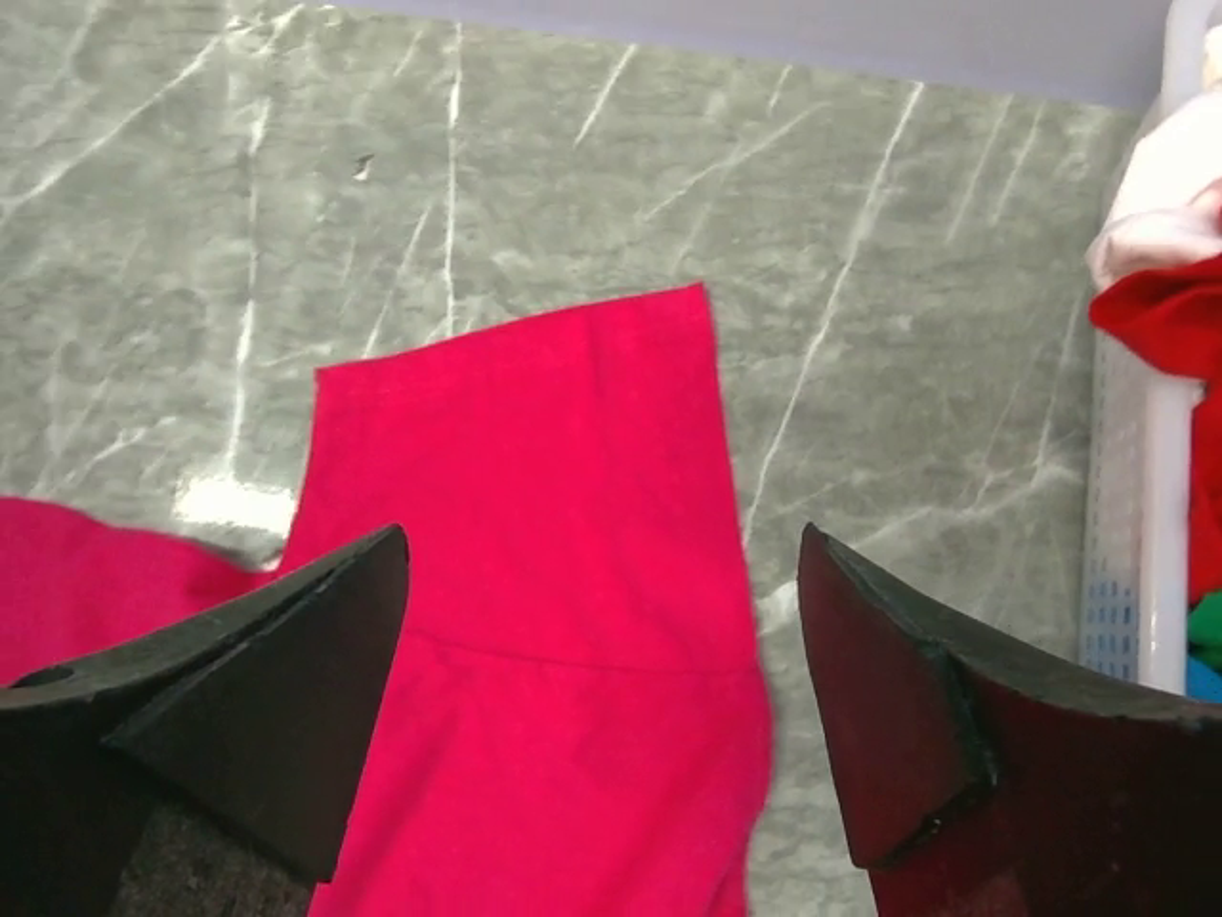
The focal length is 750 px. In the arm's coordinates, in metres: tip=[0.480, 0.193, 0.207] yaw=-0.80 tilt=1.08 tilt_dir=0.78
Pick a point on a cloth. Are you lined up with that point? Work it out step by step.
Cloth: at (569, 755)
Spot straight below the gripper: (624, 581)
Error right in the image ≈ -0.023 m
Error up in the image ≈ -0.074 m
Image right, in the arm's axes = (cos(yaw), sin(yaw)) = (cos(-0.80), sin(-0.80)) = (0.697, -0.717)
Image up, in the arm's axes = (-sin(yaw), cos(yaw)) = (0.717, 0.697)
Move = error right × image right + error up × image up = -0.023 × (0.697, -0.717) + (-0.074) × (0.717, 0.697) = (-0.069, -0.035) m
Goal = tip + move = (0.480, 0.193) + (-0.069, -0.035) = (0.411, 0.158) m
Length of the move = √((-0.069)² + (-0.035)²) = 0.077 m
Lined up (within 0.02 m)? 0.077 ≥ 0.02, so no
